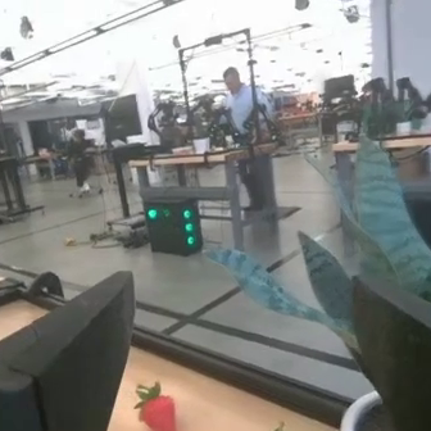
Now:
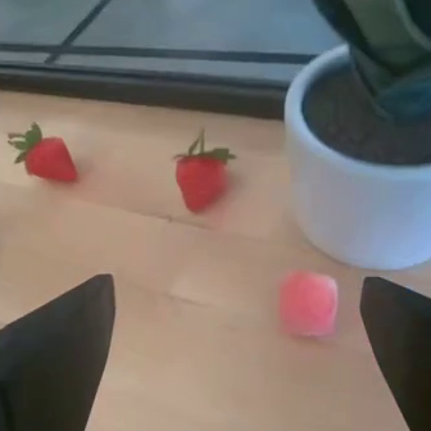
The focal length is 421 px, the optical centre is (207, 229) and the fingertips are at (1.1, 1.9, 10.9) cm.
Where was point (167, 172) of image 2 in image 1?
out of view
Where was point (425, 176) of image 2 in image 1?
out of view
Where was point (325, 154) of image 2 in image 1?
out of view
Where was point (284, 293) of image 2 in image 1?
out of view
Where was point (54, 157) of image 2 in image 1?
[164, 412]
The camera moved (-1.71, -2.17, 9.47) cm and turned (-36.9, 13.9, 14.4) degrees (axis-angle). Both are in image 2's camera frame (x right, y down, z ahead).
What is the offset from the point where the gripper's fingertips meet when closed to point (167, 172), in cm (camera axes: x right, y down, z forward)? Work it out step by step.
Match in image 1: out of view, so can't triangulate
Estimated depth ≈ 29.0 cm
Right of the camera = (x - centre x) × depth / focal length = (167 - 207) × 29.0 / 421 = -2.8 cm
Down from the camera = (y - centre y) × depth / focal length = (172 - 229) × 29.0 / 421 = -3.9 cm
From the fingertips = (right, down, depth) - fingertips = (-2.8, -3.9, 29.0) - (1.1, 1.9, 10.9) = (-3.9, -5.8, 18.1) cm
Between the fingers? no
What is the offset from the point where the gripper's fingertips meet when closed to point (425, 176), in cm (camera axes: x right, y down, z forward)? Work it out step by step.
Match in image 1: out of view, so can't triangulate
Estimated depth ≈ 16.0 cm
Right of the camera = (x - centre x) × depth / focal length = (425 - 207) × 16.0 / 421 = 8.3 cm
Down from the camera = (y - centre y) × depth / focal length = (176 - 229) × 16.0 / 421 = -2.0 cm
From the fingertips = (right, down, depth) - fingertips = (8.3, -2.0, 16.0) - (1.1, 1.9, 10.9) = (7.2, -3.9, 5.1) cm
Between the fingers? no
